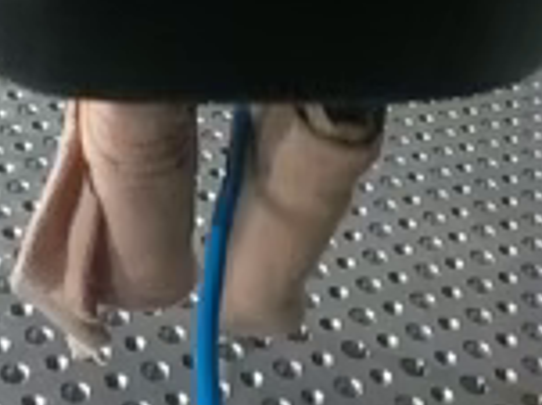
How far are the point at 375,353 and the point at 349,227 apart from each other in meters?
0.076

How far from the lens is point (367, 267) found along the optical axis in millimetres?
419

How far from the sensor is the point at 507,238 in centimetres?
45.5

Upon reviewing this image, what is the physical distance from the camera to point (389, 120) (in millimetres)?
526

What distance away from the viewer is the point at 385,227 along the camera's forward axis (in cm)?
44.6

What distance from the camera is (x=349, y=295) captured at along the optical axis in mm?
400

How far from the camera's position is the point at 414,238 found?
44.2 centimetres

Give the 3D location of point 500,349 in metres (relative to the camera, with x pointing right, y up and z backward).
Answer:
(0.079, -0.051, -0.391)

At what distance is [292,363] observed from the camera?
36.4cm

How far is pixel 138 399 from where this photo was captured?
0.333 metres

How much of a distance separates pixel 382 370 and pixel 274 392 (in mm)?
41

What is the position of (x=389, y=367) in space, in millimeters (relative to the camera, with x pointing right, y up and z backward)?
(39, -55, -370)

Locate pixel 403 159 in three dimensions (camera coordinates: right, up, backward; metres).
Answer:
(0.059, 0.019, -0.497)

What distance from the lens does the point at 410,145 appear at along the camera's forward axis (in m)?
0.510
